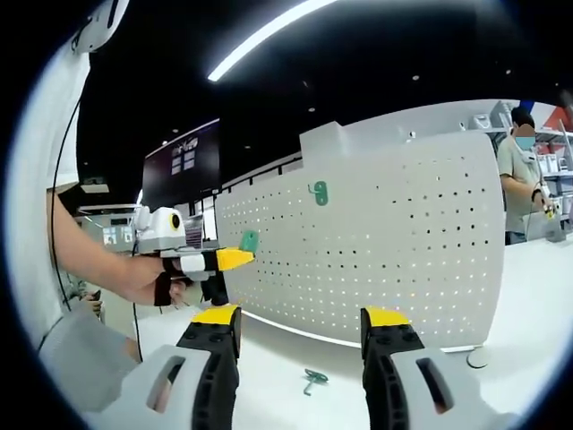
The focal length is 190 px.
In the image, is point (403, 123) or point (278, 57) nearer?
point (278, 57)

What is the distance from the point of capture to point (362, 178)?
0.299 m

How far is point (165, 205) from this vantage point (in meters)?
0.784

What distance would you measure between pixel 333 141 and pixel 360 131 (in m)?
0.468

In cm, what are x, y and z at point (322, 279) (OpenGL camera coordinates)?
(5.1, -11.5, -35.6)

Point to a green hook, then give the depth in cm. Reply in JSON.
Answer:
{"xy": [249, 240], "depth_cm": 24.4}

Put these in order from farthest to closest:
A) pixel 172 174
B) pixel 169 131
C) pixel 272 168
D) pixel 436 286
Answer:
pixel 272 168, pixel 169 131, pixel 172 174, pixel 436 286

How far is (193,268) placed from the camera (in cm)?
20.9

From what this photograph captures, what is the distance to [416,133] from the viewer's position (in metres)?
2.085

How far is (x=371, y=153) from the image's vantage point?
11.25 inches

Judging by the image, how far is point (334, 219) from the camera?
0.335 metres

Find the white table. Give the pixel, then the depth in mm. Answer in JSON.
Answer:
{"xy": [277, 358], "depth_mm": 303}

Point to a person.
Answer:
[522, 179]

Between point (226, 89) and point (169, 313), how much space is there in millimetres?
2631

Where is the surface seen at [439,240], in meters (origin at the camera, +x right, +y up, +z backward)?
(0.216, -0.031, -0.228)

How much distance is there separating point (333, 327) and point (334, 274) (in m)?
0.122

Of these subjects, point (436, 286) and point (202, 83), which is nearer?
point (436, 286)

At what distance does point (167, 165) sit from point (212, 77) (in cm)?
133.7

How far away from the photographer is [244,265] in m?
0.505

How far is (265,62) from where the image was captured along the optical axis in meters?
1.639
